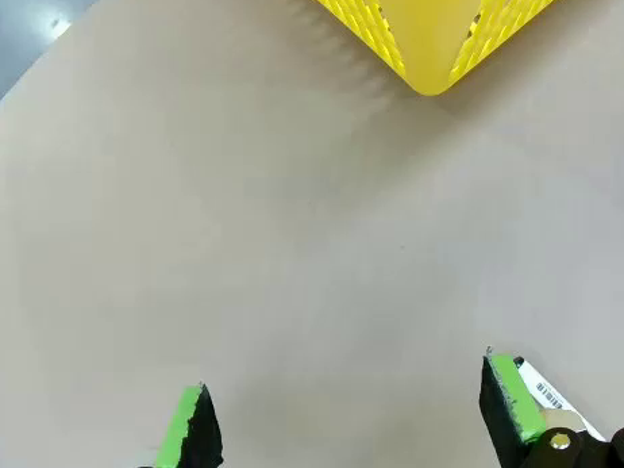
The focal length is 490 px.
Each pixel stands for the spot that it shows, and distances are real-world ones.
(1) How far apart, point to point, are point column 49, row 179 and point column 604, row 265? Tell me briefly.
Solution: Around 34.0 cm, point to point.
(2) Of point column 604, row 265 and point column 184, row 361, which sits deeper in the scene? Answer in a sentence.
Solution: Point column 184, row 361 is further away.
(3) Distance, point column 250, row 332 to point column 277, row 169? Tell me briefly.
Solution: ~8.8 cm
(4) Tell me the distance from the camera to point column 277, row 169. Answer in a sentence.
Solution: It's roughly 26.3 cm from the lens.
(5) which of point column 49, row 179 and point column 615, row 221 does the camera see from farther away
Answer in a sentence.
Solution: Point column 49, row 179 is farther.
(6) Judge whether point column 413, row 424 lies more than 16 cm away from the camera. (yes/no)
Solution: Yes.
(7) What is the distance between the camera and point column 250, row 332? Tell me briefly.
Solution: Close to 25.5 cm.
